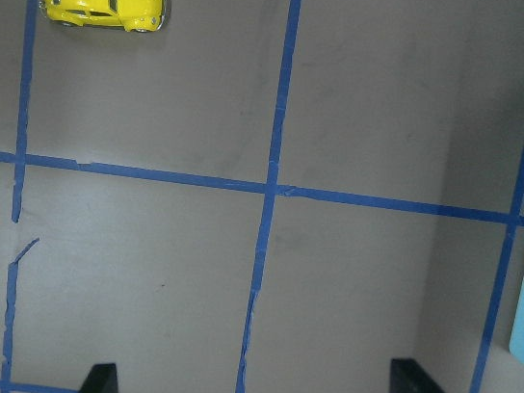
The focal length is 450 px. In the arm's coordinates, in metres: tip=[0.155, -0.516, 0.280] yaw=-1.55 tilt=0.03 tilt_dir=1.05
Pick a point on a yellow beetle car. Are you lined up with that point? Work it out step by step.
Yellow beetle car: at (105, 2)
Where the gripper would land: (239, 246)
Offset right in the picture ~ -0.114 m
Offset up in the picture ~ 0.221 m
Picture right, in the arm's axes = (cos(yaw), sin(yaw)) = (cos(-1.55), sin(-1.55)) = (0.021, -1.000)
Picture up, in the arm's axes = (-sin(yaw), cos(yaw)) = (1.000, 0.021)
Move = offset right * picture right + offset up * picture up = -0.114 * (0.021, -1.000) + 0.221 * (1.000, 0.021) = (0.219, 0.119) m
Target = tip + move = (0.155, -0.516) + (0.219, 0.119) = (0.374, -0.397) m
Distance to move = sqrt(0.219**2 + 0.119**2) = 0.249 m
Lined up (within 0.02 m)? 0.249 >= 0.02, so no
